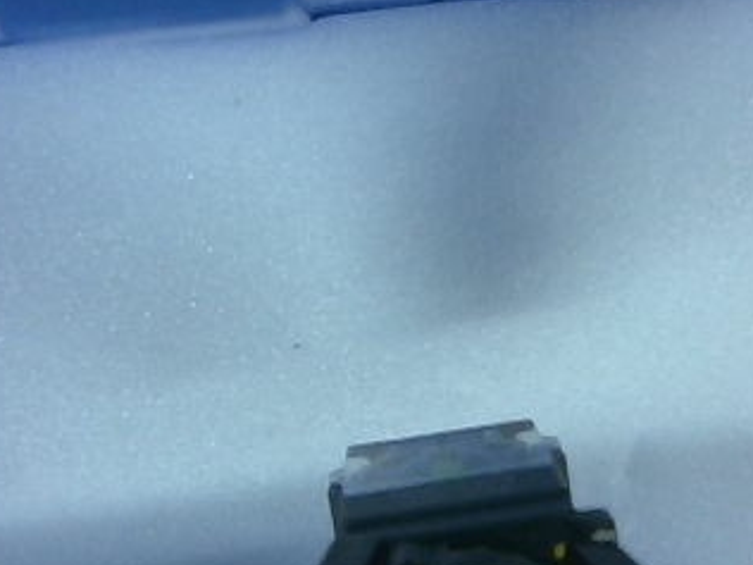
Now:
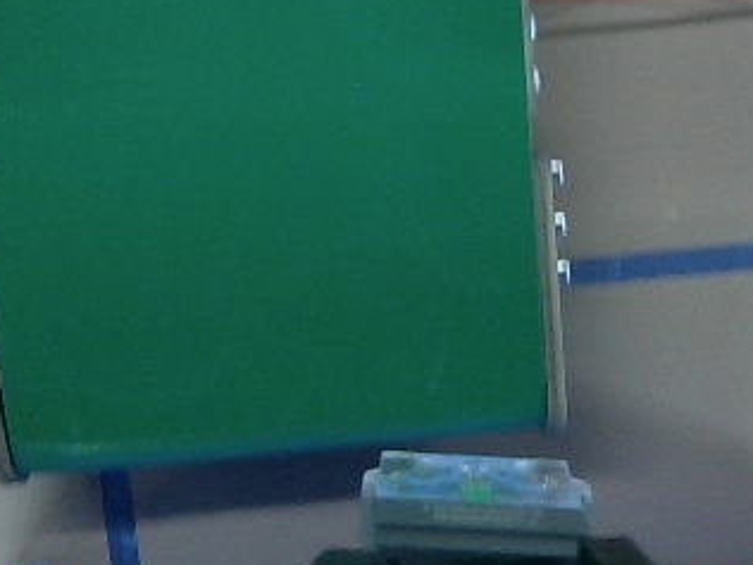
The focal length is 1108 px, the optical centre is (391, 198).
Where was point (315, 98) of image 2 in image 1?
out of view
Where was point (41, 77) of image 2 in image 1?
out of view
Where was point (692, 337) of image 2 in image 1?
out of view
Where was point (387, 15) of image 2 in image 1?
out of view
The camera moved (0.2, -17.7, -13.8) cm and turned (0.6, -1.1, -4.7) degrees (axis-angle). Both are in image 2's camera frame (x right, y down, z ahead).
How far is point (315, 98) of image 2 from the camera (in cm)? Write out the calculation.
Match in image 1: out of view, so can't triangulate
Depth by eye ≈ 29.3 cm
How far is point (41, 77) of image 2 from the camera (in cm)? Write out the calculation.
Match in image 1: out of view, so can't triangulate
Depth by eye ≈ 29.0 cm
